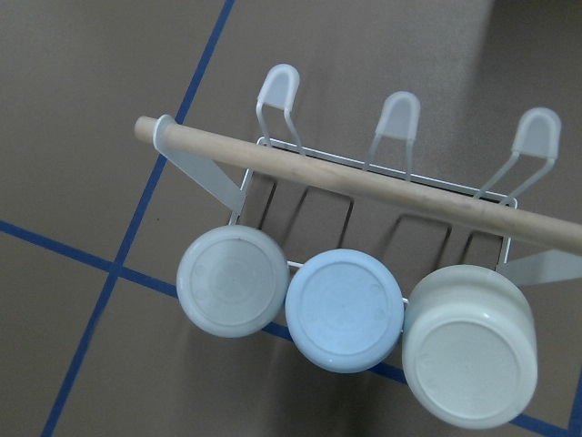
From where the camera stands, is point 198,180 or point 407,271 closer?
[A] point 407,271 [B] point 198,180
[B]
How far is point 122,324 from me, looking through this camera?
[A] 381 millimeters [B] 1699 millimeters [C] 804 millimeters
[A]
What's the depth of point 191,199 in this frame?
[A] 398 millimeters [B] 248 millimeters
[A]
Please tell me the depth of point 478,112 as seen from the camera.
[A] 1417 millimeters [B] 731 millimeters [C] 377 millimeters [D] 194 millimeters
[C]
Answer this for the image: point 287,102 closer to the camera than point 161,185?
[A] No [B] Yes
[B]
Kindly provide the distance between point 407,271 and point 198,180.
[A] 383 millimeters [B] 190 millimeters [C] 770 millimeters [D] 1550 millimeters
[B]
